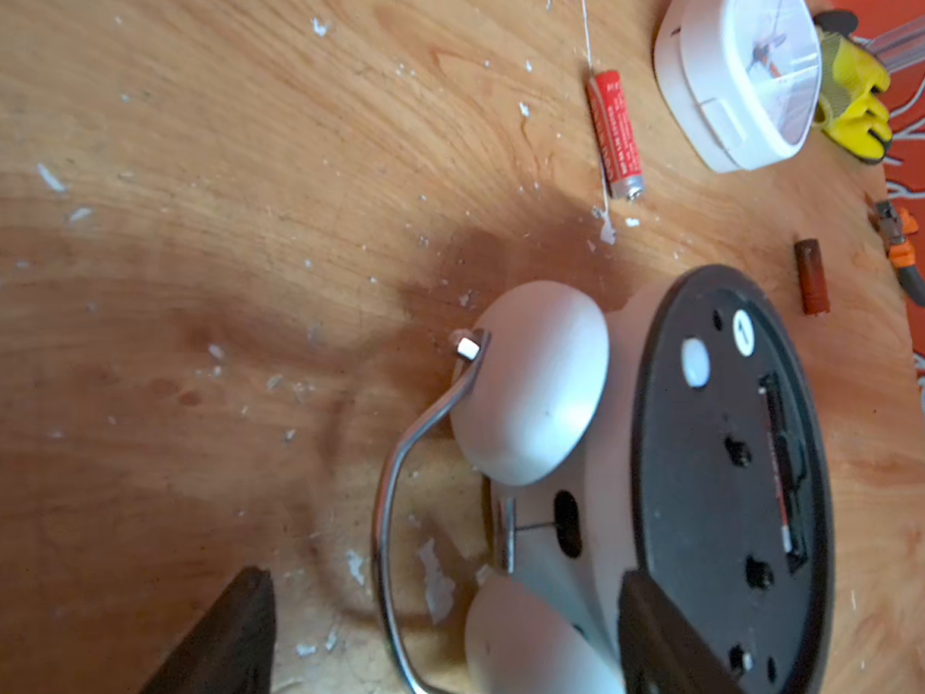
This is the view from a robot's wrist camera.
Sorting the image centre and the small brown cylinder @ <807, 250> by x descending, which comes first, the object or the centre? the object
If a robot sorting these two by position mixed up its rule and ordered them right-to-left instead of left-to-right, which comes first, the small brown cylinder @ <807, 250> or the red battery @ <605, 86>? the small brown cylinder
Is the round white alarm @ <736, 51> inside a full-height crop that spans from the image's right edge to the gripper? yes
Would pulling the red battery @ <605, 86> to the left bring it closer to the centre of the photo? yes
